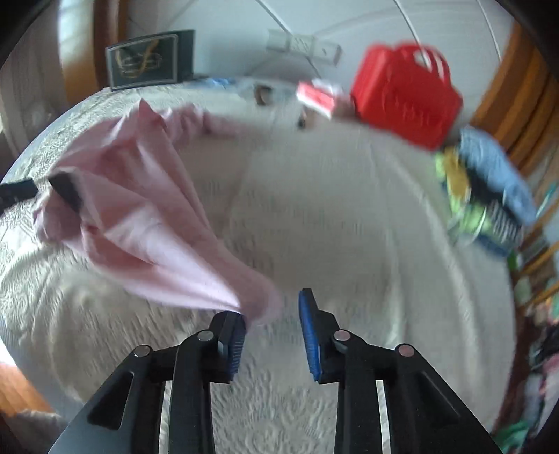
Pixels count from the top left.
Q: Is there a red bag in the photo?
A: Yes, a red bag stands near the far edge of the surface.
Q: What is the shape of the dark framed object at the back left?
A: Roughly rectangular
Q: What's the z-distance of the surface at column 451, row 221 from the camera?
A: Roughly 31.7 centimeters.
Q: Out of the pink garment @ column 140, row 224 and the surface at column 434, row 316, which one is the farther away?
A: The surface at column 434, row 316.
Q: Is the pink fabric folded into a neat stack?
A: No, it is not.
